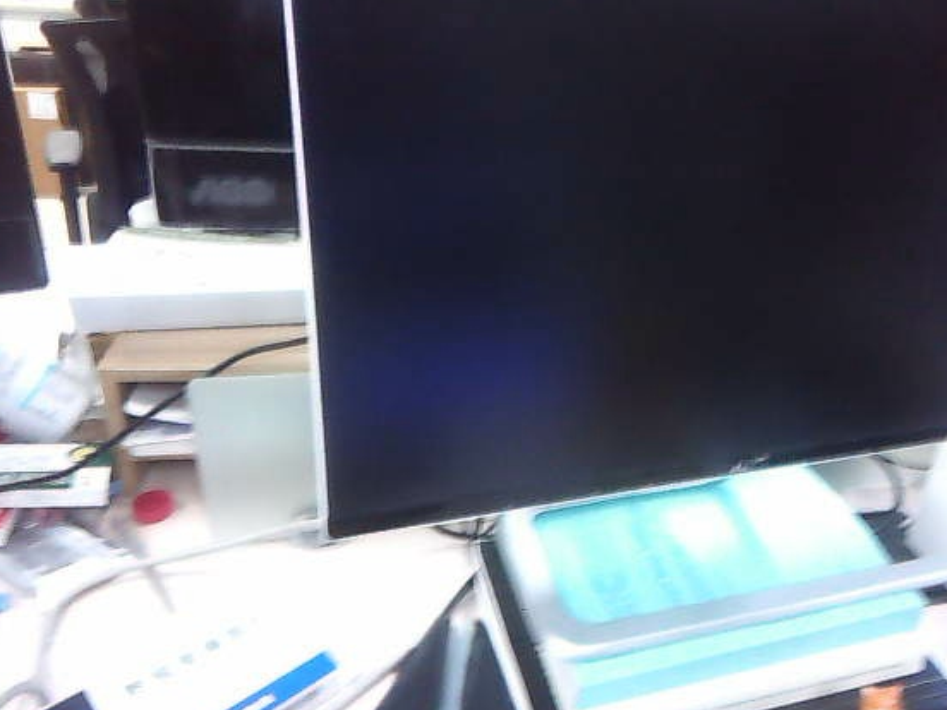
Query: How far are the tips of the gripper jaws from the monitor at (676, 196)?
Result: 32.4 cm
